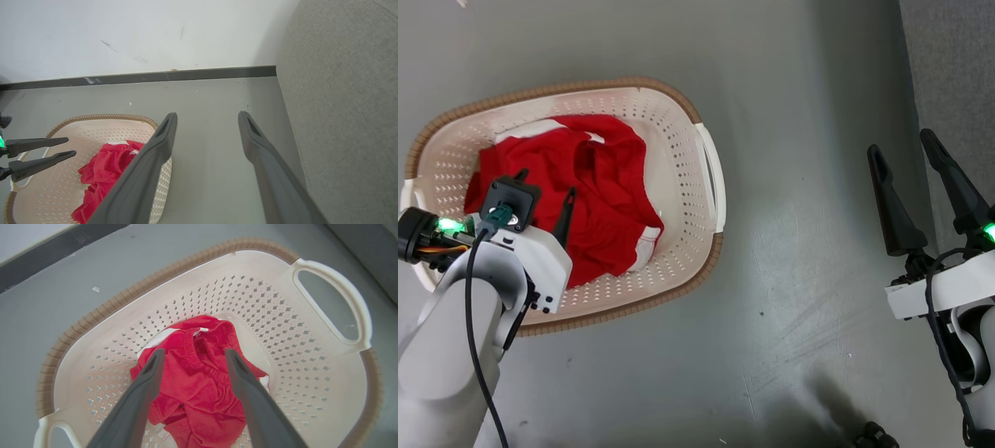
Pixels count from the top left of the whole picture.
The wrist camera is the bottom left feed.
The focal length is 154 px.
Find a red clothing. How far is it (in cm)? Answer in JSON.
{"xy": [199, 386], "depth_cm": 21.3}
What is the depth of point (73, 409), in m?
0.137
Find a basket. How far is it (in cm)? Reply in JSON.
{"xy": [155, 279], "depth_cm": 14.0}
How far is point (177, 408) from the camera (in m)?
0.228
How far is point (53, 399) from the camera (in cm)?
12.3
